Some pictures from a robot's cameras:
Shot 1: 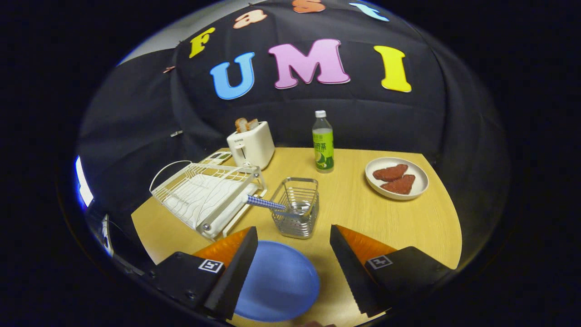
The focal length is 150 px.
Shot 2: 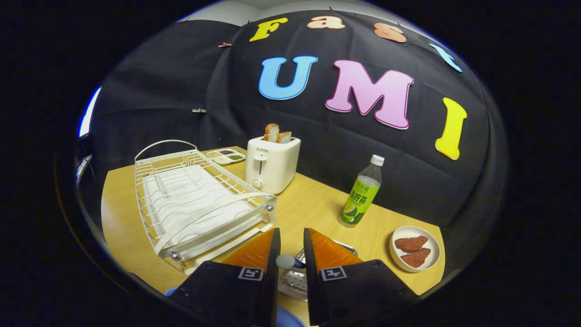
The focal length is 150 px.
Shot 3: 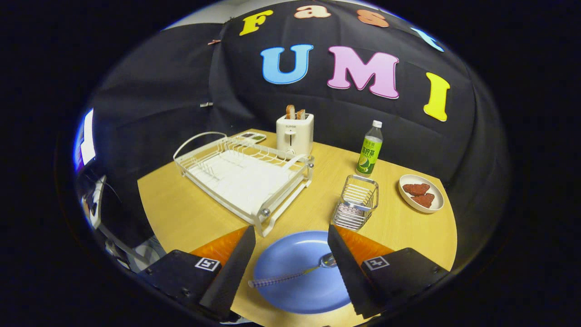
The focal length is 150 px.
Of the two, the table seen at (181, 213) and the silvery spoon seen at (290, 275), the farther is the table.
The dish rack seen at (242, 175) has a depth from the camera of 45 cm.
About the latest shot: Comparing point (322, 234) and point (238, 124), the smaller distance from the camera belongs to point (322, 234).
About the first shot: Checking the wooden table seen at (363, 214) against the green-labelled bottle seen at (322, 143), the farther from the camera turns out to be the green-labelled bottle.
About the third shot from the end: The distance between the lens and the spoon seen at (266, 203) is 22 cm.
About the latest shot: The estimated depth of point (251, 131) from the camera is 79 cm.
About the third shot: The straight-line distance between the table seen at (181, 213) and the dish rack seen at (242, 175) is 24 cm.
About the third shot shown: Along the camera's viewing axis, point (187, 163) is 50 cm out.
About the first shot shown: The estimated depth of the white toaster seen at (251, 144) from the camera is 48 cm.
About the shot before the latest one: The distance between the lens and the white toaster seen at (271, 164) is 38 cm.
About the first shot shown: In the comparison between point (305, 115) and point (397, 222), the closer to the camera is point (397, 222).
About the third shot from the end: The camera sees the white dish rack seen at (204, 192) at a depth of 45 cm.
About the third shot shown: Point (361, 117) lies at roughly 62 cm from the camera.
